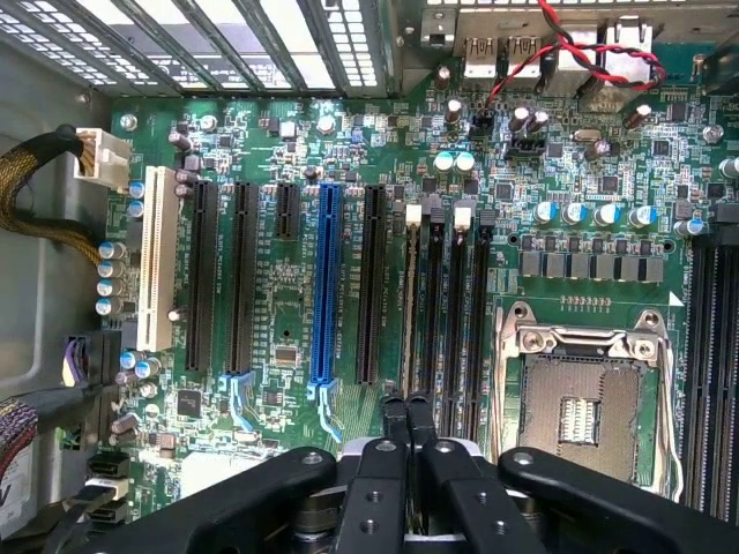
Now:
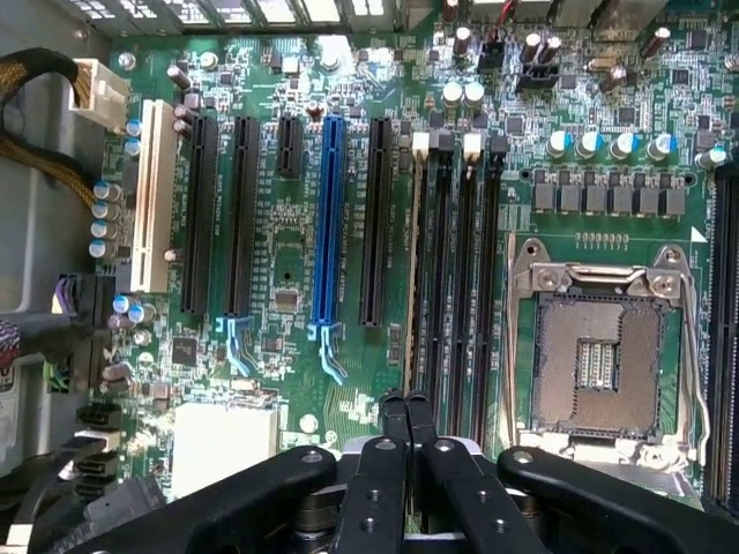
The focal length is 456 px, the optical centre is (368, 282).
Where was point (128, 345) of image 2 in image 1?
[135, 397]
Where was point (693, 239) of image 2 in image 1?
[671, 303]
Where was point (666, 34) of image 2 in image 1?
[647, 110]
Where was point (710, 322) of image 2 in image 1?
[686, 382]
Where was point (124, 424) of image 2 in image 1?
[132, 471]
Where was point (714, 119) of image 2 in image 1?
[692, 189]
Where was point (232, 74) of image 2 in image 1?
[231, 136]
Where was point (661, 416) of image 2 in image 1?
[638, 469]
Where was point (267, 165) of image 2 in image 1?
[266, 226]
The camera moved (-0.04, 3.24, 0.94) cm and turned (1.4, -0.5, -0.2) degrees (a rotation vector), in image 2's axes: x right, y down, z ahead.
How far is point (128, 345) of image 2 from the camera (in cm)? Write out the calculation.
Match in image 1: (135, 397)
Lens distortion: small
Without the rotation = (135, 397) rotated by (-1.4, 0.5, 0.2) degrees = (138, 408)
Parallax in y = 408 - 345 = 63 px
Pixels from centre = 408 - 282 = 126 px
Depth = (focal length * move down - pixels from centre * move ahead) / parallax = (456 * 3.24 - 126 * 0.94) / 63 = (1477.44 - 118.44) / 63 = 1359 / 63 = 21.6 cm
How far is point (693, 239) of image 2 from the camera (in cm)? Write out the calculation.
Match in image 1: (671, 303)
Lens distortion: small
Without the rotation = (671, 303) rotated by (-1.4, 0.5, 0.2) degrees = (677, 315)
Parallax in y = 315 - 239 = 76 px
Pixels from centre = 315 - 282 = 33 px
Depth = (focal length * move down - pixels from centre * move ahead) / parallax = (456 * 3.24 - 33 * 0.94) / 76 = (1477.44 - 31.02) / 76 = 1446.42 / 76 = 19.0 cm
